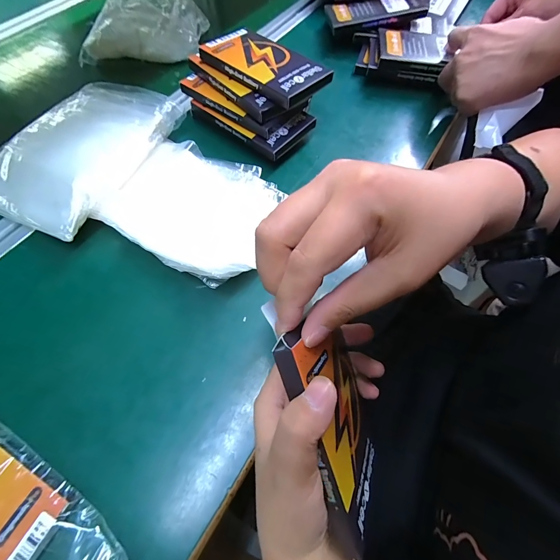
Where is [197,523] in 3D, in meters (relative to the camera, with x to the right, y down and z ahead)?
(-0.054, 0.159, 0.193)

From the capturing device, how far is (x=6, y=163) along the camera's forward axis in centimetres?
29.0

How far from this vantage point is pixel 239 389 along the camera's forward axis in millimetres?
235

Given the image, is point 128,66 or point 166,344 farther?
point 128,66

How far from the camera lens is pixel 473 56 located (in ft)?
1.058

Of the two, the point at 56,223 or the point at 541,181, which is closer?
the point at 541,181

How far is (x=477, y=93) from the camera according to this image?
1.077 ft

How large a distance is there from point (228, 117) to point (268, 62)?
7.2 cm

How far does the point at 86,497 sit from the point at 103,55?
0.546 meters

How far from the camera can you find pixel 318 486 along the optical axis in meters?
0.157

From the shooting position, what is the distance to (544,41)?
264mm

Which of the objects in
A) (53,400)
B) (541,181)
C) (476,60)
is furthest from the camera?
(476,60)

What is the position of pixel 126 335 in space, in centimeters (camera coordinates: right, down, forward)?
(-13.1, 4.7, 25.1)

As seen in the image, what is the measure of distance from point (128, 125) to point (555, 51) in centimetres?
40.6

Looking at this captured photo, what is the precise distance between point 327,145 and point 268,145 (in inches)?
3.21

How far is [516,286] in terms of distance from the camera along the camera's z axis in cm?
19.2

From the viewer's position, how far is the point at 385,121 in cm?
39.3

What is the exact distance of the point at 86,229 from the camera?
29.0 centimetres

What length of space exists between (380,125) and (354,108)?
0.047 metres

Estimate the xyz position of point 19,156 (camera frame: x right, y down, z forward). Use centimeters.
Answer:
(-25.5, -12.1, 28.9)

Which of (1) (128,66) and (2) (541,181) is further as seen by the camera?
(1) (128,66)

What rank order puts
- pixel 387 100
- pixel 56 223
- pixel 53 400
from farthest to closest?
1. pixel 387 100
2. pixel 56 223
3. pixel 53 400
